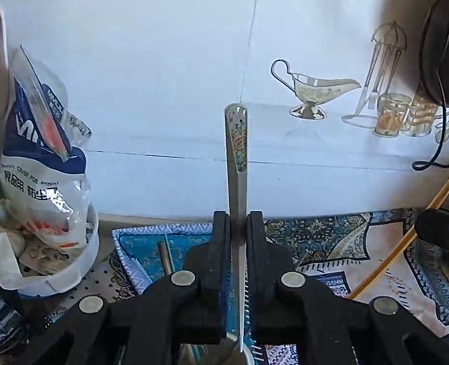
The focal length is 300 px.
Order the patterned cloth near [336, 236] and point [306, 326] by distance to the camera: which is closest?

Point [306, 326].

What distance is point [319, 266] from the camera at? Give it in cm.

50.6 cm.

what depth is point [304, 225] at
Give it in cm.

51.4 cm.

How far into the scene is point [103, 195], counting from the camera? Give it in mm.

467 mm.

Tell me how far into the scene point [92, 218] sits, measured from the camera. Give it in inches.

15.9 in.

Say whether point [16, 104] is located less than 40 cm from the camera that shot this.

Yes.

